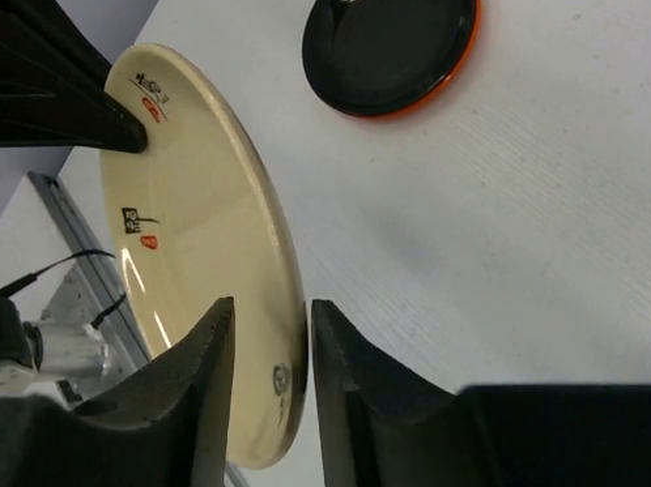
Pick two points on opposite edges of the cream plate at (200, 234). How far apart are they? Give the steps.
Physical size ≈ 14.4 cm
Opposite edges: (142, 44), (268, 465)
Size in the image = √((268 - 142)² + (465 - 44)²) = 439 px
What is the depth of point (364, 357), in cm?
9.7
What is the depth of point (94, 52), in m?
0.20
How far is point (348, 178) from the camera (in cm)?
44.2
